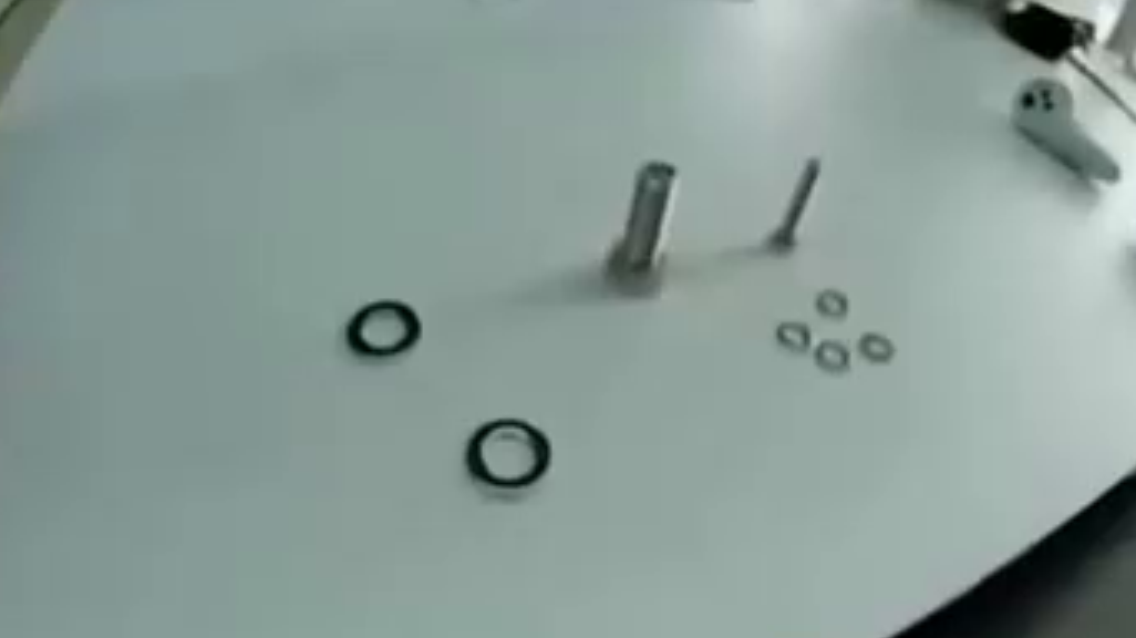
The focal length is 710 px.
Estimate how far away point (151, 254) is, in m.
0.309
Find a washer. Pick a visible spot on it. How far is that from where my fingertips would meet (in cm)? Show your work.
Where the fingertips would meet: pixel (639, 626), depth ~ 12.4 cm
Washer: pixel (509, 423), depth ~ 29.2 cm
Forward = object depth - fingertip depth = 29.2 - 12.4 = 16.8 cm
Right of the fingertips ~ -5.8 cm
Down from the fingertips ~ -2.1 cm
Distance = sqrt(forward**2 + right**2 + down**2) = sqrt(16.8**2 + (-5.8)**2 + (-2.1)**2) = 17.9 cm
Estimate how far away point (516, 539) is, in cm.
26.0
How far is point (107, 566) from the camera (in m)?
0.209
